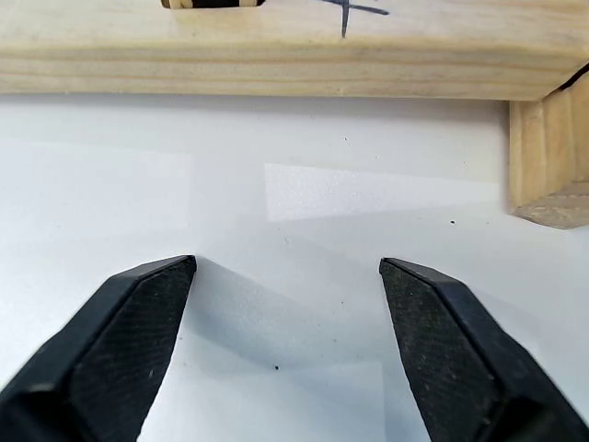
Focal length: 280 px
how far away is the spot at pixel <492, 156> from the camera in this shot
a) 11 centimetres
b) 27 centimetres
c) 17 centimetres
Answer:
a
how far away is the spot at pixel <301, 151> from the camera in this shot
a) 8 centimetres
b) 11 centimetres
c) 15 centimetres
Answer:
b
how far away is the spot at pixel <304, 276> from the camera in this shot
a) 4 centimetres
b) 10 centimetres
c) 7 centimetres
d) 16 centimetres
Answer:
b
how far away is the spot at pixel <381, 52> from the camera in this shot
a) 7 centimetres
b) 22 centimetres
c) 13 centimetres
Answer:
a
